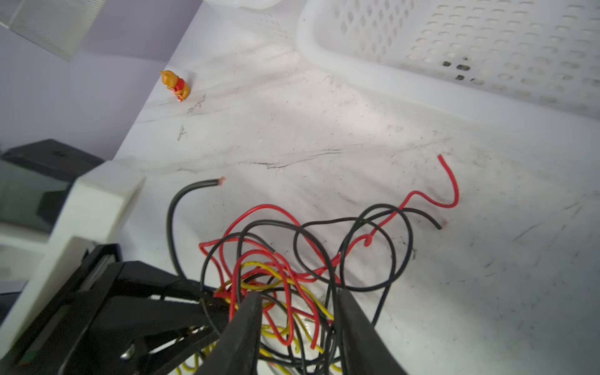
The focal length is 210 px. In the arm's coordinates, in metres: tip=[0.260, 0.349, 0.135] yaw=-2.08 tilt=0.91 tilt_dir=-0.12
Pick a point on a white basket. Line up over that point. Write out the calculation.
White basket: pixel (280, 24)
Going straight down, the gripper lands at: (350, 282)
Offset right in the image ≈ -0.037 m
Offset up in the image ≈ 0.245 m
Image right, in the arm's axes = (cos(yaw), sin(yaw)) = (cos(-2.08), sin(-2.08)) = (-0.487, -0.873)
Image up, in the arm's axes = (-sin(yaw), cos(yaw)) = (0.873, -0.487)
Move = offset right × image right + offset up × image up = -0.037 × (-0.487, -0.873) + 0.245 × (0.873, -0.487) = (0.232, -0.087) m
Goal = tip + move = (0.260, 0.349) + (0.232, -0.087) = (0.492, 0.262) m
Distance to move = √(0.232² + (-0.087)²) = 0.248 m
Lined up to begin with (within 0.02 m)? 0.248 ≥ 0.02, so no
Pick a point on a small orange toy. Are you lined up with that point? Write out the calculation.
Small orange toy: pixel (176, 83)
Going straight down, the gripper lands at: (350, 282)
Offset right in the image ≈ -0.266 m
Offset up in the image ≈ 0.294 m
Image right, in the arm's axes = (cos(yaw), sin(yaw)) = (cos(-2.08), sin(-2.08)) = (-0.487, -0.873)
Image up, in the arm's axes = (-sin(yaw), cos(yaw)) = (0.873, -0.487)
Move = offset right × image right + offset up × image up = -0.266 × (-0.487, -0.873) + 0.294 × (0.873, -0.487) = (0.386, 0.089) m
Goal = tip + move = (0.260, 0.349) + (0.386, 0.089) = (0.646, 0.438) m
Distance to move = √(0.386² + 0.089²) = 0.396 m
Lined up (within 0.02 m)? 0.396 ≥ 0.02, so no
